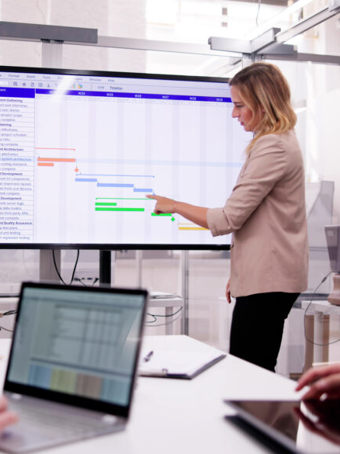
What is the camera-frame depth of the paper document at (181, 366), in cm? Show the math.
Edge pixels: (141, 357), (223, 359)
True span parallel to the image plane ≈ 19.6 cm
Span in pixels = √((223 - 141)² + (359 - 357)²) = 82 px
Focal length ≈ 580 px
Distance = focal length × true span / span in pixels = 580 × 19.6 / 82 = 138.6 cm
